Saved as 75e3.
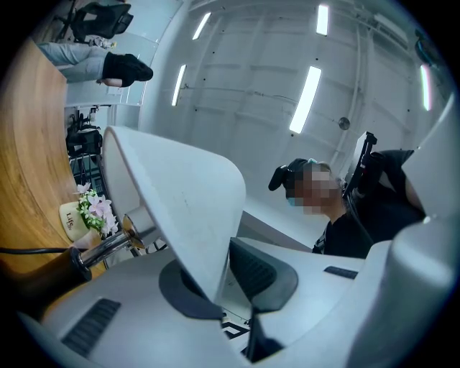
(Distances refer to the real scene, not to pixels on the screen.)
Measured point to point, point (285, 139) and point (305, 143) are 1.4 feet apart.
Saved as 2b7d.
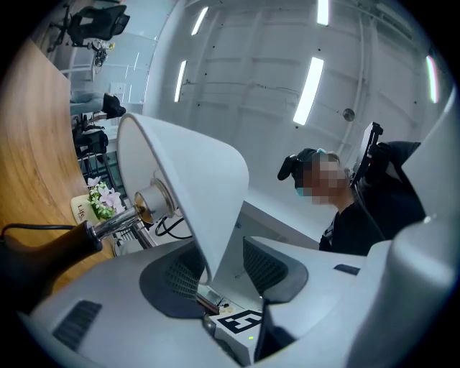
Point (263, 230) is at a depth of 8.0 feet.
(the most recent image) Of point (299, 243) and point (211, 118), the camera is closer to point (299, 243).
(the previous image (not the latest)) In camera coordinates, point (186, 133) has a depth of 10.3 feet.
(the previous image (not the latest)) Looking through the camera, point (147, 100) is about 7.6 feet away.
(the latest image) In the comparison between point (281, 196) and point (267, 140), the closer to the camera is point (281, 196).
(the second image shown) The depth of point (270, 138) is 7.3 feet.
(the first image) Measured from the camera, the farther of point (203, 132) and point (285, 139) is point (203, 132).
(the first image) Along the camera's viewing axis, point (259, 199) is 6.3 feet out.
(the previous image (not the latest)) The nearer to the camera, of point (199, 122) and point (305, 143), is point (305, 143).
